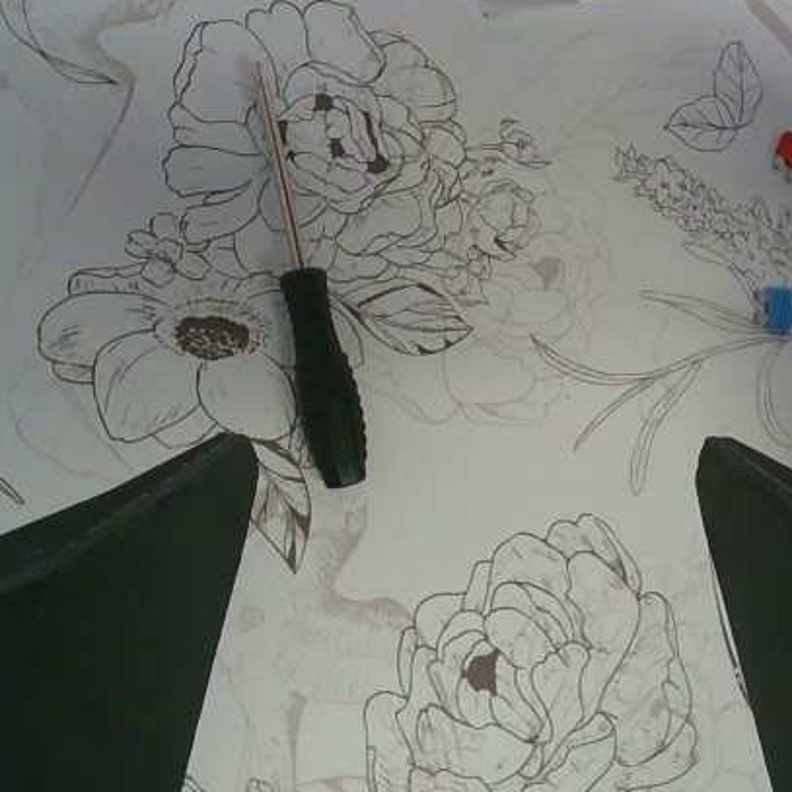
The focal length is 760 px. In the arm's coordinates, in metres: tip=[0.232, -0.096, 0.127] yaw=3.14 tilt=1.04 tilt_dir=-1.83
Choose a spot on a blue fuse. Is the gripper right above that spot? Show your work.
Blue fuse: pixel (779, 298)
Where the gripper would land: (331, 447)
Offset right in the picture ≈ 0.206 m
Offset up in the picture ≈ 0.066 m
Picture right, in the arm's axes = (cos(yaw), sin(yaw)) = (cos(3.14), sin(3.14)) = (-1.000, 0.002)
Picture up, in the arm's axes = (-sin(yaw), cos(yaw)) = (-0.002, -1.000)
Move = offset right × picture right + offset up × picture up = 0.206 × (-1.000, 0.002) + 0.066 × (-0.002, -1.000) = (-0.206, -0.066) m
Target = tip + move = (0.232, -0.096) + (-0.206, -0.066) = (0.026, -0.162) m
Distance to move = √((-0.206)² + (-0.066)²) = 0.216 m
Lined up (within 0.02 m)? 0.216 ≥ 0.02, so no
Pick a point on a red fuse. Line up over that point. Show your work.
Red fuse: pixel (791, 160)
Where the gripper would land: (331, 447)
Offset right in the picture ≈ 0.217 m
Offset up in the picture ≈ 0.133 m
Picture right, in the arm's axes = (cos(yaw), sin(yaw)) = (cos(3.14), sin(3.14)) = (-1.000, 0.002)
Picture up, in the arm's axes = (-sin(yaw), cos(yaw)) = (-0.002, -1.000)
Move = offset right × picture right + offset up × picture up = 0.217 × (-1.000, 0.002) + 0.133 × (-0.002, -1.000) = (-0.217, -0.133) m
Target = tip + move = (0.232, -0.096) + (-0.217, -0.133) = (0.015, -0.229) m
Distance to move = √((-0.217)² + (-0.133)²) = 0.255 m
Lined up before moving (within 0.02 m)? 0.255 ≥ 0.02, so no
